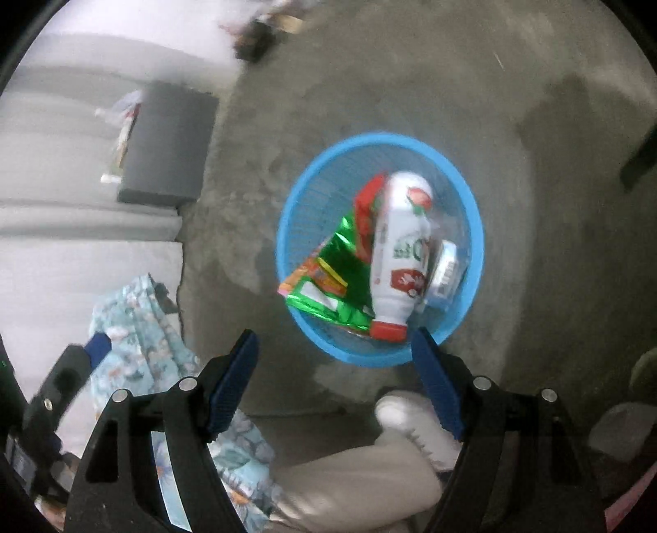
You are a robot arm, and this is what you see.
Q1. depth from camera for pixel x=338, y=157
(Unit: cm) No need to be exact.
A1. ~30 cm.

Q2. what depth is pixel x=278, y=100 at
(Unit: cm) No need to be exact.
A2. ~67 cm.

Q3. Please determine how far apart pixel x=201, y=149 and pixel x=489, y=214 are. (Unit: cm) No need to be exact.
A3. ~111 cm.

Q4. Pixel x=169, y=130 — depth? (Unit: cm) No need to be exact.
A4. ~78 cm.

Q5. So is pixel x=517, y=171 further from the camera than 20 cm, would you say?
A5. Yep.

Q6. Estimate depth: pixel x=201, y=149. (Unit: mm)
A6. ~922 mm.

